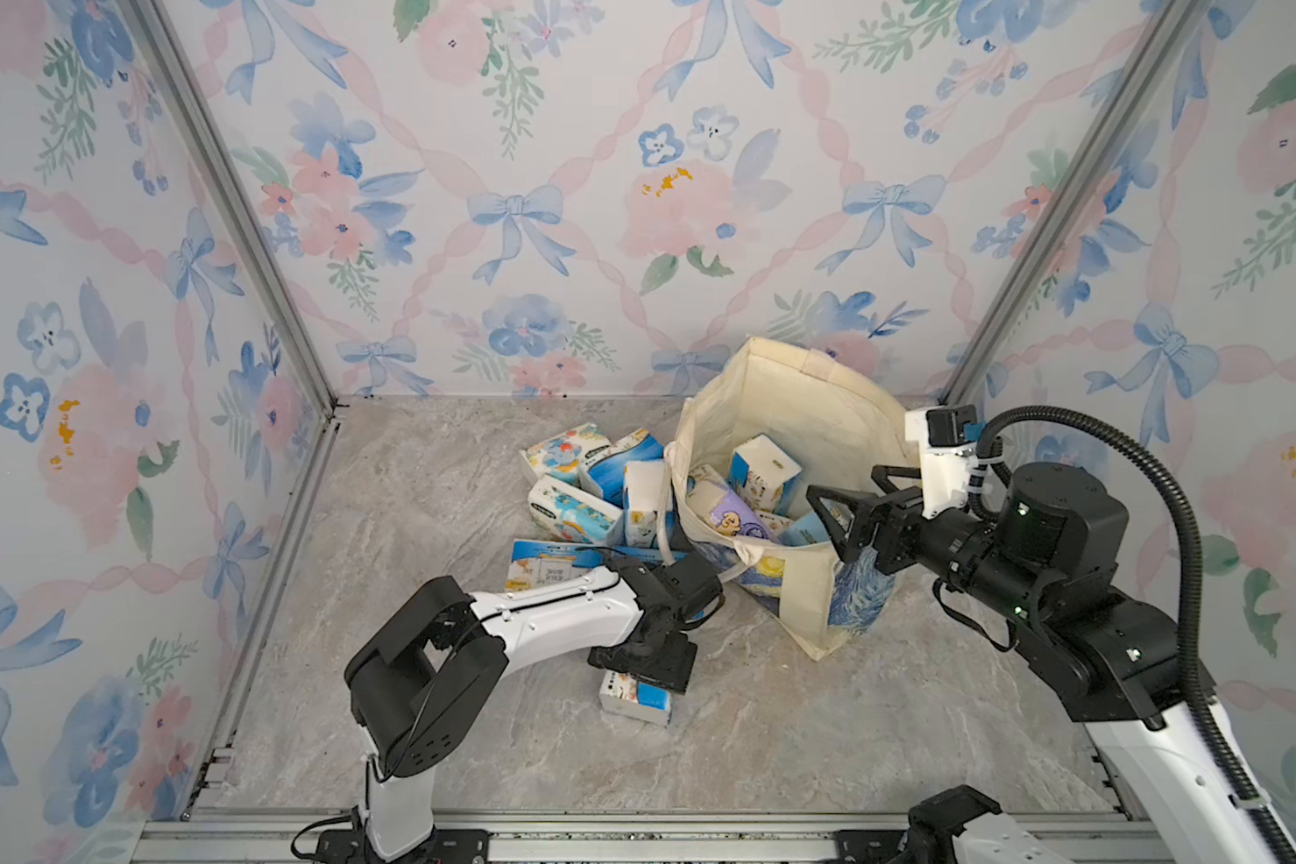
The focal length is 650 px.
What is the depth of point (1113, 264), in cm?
89.4
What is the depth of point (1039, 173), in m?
0.94
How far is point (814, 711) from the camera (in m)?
0.88
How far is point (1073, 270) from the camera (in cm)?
96.3
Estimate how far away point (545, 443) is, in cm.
109.9
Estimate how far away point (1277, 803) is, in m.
0.66
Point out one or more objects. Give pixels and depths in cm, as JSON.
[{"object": "purple tissue pack", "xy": [737, 517], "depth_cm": 81.9}, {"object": "blue white tissue pack", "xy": [758, 469], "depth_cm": 97.7}]
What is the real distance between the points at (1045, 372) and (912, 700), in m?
0.56
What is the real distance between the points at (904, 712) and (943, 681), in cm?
7.6
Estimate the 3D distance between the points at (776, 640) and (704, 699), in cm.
14.0
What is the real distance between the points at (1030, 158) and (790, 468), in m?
0.55
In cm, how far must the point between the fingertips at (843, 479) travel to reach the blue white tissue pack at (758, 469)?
33.1
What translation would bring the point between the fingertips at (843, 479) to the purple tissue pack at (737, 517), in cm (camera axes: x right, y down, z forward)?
-6.9, 5.0, 17.3
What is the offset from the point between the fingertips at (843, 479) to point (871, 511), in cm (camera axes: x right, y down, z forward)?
-1.5, 2.4, -10.3
